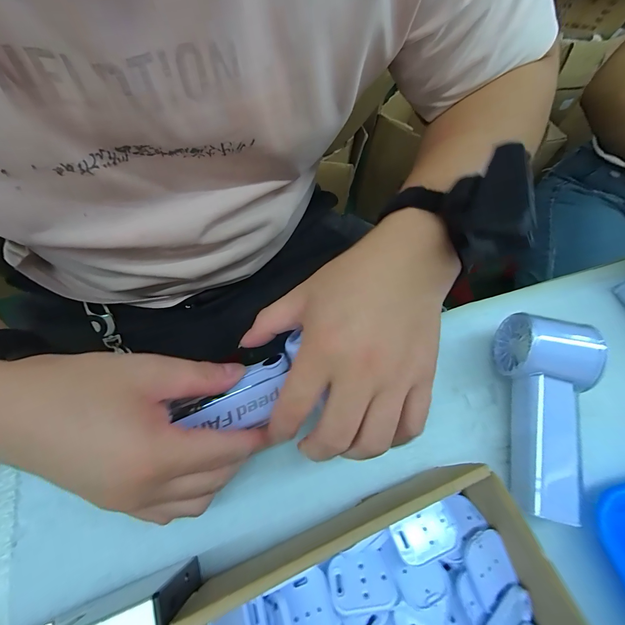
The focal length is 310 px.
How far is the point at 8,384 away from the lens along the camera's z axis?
16.0cm

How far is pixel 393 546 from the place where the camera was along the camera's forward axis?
0.642 ft

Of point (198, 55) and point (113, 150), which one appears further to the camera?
point (113, 150)

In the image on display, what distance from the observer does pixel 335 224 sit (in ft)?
1.273

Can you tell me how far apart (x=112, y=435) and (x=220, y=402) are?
6.9 cm

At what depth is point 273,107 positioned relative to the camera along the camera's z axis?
7.74 inches

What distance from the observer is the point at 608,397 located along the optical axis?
34.1 cm

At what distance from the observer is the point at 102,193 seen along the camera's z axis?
0.211 m

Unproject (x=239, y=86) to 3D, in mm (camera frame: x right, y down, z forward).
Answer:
(-42, -130, 177)

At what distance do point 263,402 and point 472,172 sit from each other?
202 millimetres

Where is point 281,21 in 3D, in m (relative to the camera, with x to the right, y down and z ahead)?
(-0.017, -0.153, 0.163)

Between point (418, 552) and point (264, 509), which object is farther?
point (264, 509)

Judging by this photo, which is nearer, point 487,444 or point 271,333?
point 271,333

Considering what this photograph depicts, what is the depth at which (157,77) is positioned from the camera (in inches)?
6.38

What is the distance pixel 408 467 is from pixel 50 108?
12.70 inches

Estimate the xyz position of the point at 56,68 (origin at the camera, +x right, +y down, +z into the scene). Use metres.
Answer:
(-0.126, -0.120, 0.150)

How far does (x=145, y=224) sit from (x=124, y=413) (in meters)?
0.147

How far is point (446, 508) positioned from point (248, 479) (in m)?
0.135

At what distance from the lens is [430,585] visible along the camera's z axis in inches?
7.14

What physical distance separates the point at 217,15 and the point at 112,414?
0.208 metres

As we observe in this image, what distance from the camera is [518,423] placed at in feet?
0.801

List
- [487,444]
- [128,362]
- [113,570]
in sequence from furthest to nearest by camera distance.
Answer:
[487,444], [113,570], [128,362]

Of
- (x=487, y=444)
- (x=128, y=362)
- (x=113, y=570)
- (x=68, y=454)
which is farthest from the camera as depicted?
(x=487, y=444)
